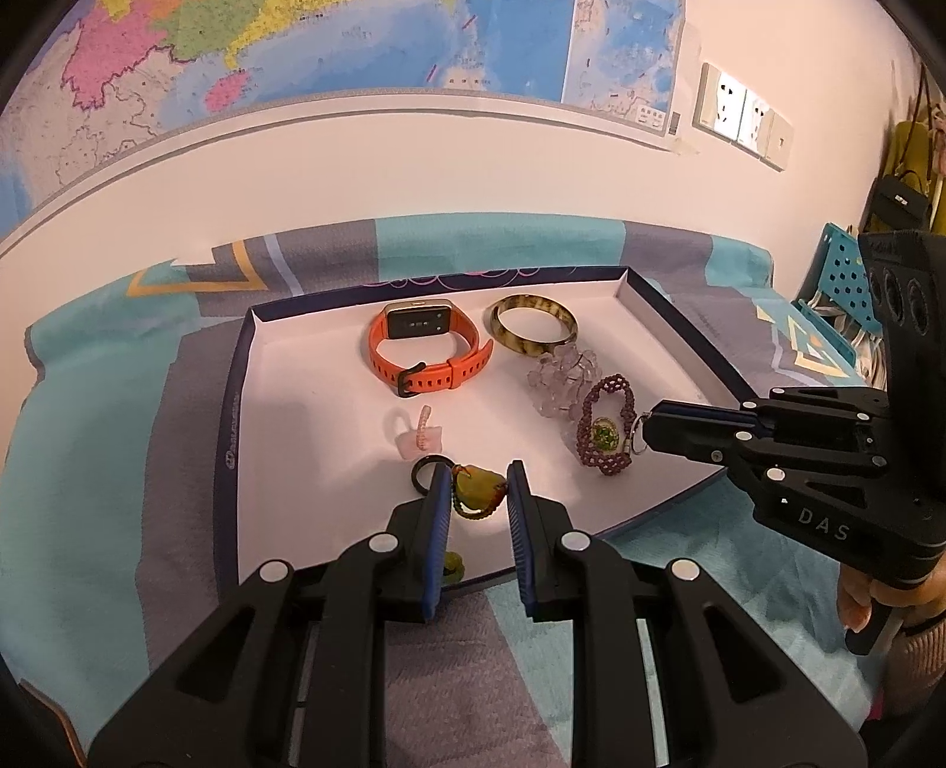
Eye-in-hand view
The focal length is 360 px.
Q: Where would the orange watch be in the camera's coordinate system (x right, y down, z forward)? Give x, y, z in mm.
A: [-30, -41, 223]
